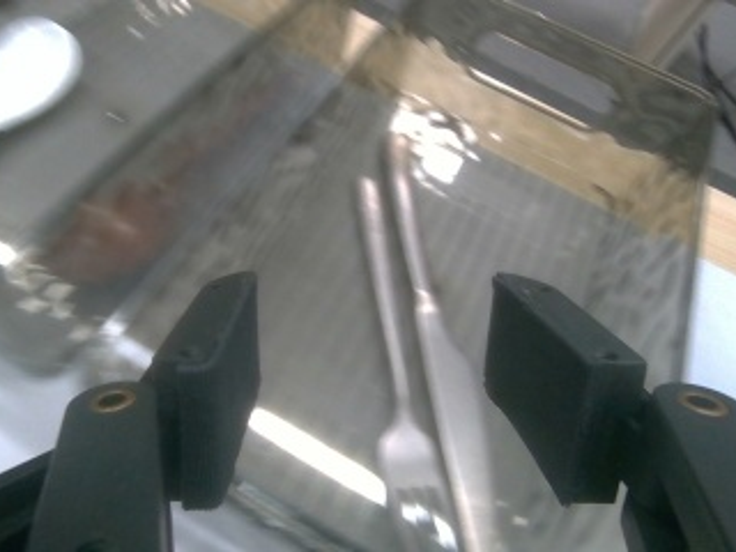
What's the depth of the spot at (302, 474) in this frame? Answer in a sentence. The camera is separated from the spot at (302, 474) by 19.5 cm.
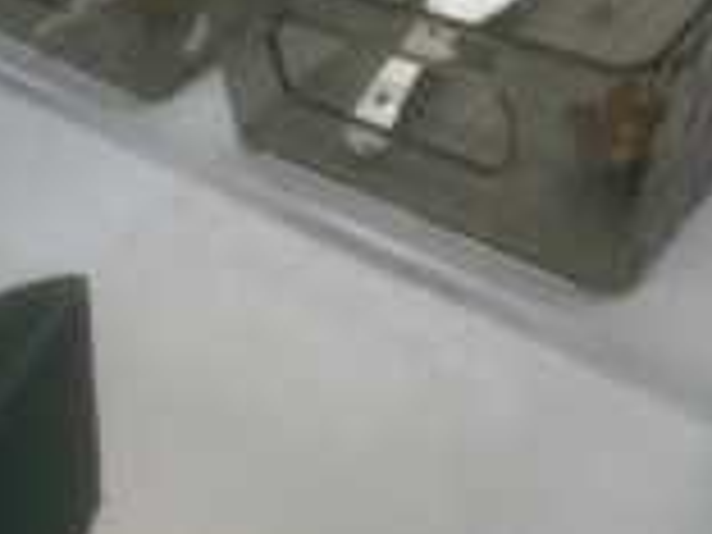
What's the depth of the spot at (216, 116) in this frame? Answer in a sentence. The camera is separated from the spot at (216, 116) by 36.5 cm.
